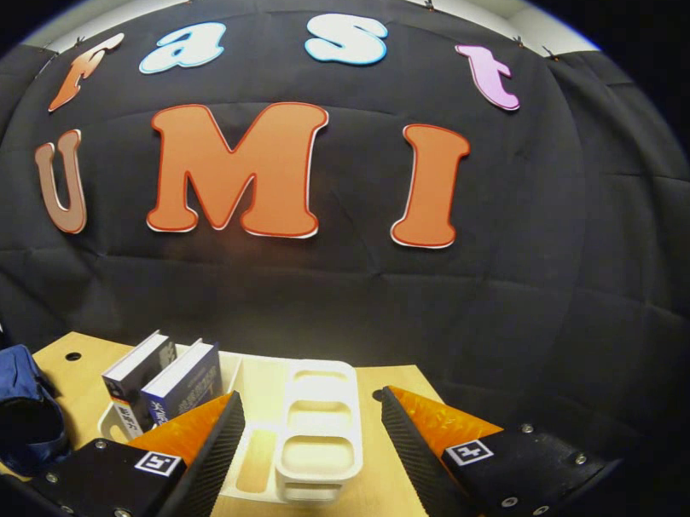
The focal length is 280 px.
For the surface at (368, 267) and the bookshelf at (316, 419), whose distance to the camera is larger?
the surface at (368, 267)

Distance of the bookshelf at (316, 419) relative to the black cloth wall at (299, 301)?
28.9 cm

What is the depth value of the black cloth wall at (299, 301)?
54.6 cm

